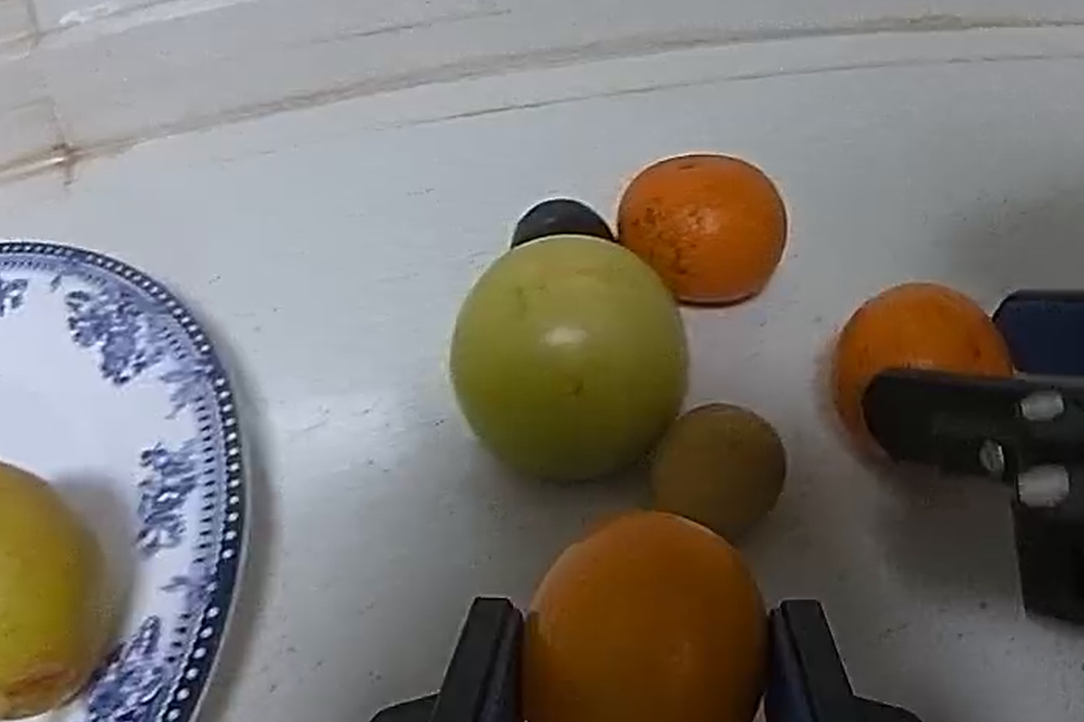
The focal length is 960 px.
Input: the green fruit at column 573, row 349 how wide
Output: roughly 4.7 cm
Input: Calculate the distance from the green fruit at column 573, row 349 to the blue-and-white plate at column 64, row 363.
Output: roughly 13.7 cm
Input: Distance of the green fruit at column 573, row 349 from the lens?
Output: roughly 17.9 cm
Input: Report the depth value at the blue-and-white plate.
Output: roughly 20.9 cm
